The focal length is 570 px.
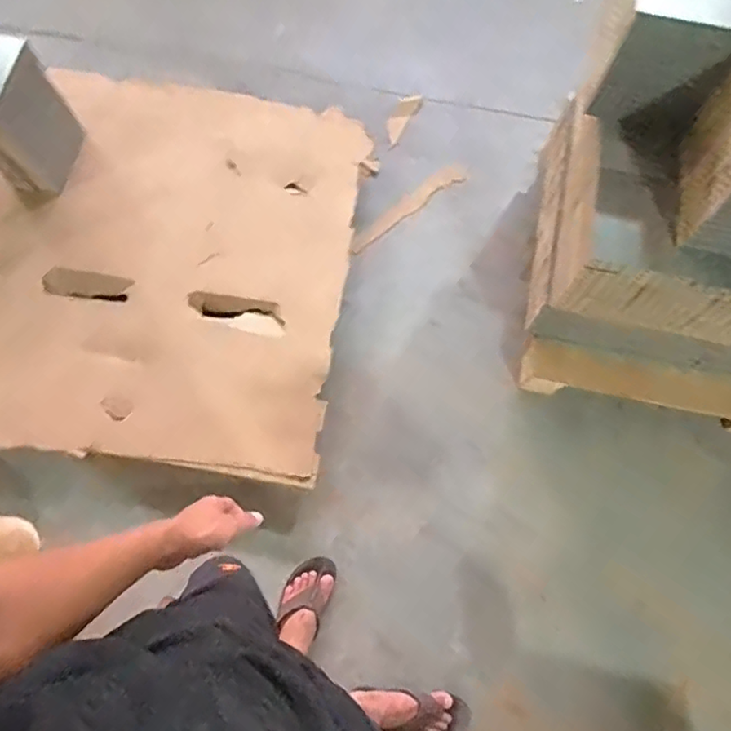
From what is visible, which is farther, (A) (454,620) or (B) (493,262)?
(B) (493,262)

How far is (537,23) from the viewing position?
7.024ft

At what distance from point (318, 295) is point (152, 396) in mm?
472

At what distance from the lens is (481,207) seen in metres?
1.575

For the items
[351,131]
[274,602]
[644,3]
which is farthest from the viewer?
[351,131]

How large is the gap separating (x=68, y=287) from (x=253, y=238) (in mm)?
492

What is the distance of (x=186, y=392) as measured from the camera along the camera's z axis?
1375mm

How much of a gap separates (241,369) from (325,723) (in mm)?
946

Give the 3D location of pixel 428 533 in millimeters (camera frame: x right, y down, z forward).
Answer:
(146, 388, 1315)

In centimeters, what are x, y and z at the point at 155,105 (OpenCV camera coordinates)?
(-58.9, -72.9, 159.6)

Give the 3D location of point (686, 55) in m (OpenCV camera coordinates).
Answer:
(0.538, -0.519, 0.954)

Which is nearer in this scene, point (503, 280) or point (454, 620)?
point (454, 620)

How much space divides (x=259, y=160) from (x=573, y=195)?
0.803 meters

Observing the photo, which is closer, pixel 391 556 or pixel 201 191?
pixel 391 556

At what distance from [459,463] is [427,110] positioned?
1.002m

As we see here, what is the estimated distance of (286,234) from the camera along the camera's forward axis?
4.802 ft

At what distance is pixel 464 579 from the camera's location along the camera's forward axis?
4.308ft

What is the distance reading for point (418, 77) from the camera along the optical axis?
91.98 inches

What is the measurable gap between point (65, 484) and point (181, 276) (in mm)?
605

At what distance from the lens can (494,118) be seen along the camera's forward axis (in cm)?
159.1

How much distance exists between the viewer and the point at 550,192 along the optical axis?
1374 millimetres

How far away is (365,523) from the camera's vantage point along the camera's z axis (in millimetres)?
1324

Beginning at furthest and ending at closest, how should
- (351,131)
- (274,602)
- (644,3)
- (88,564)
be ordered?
(351,131)
(274,602)
(644,3)
(88,564)
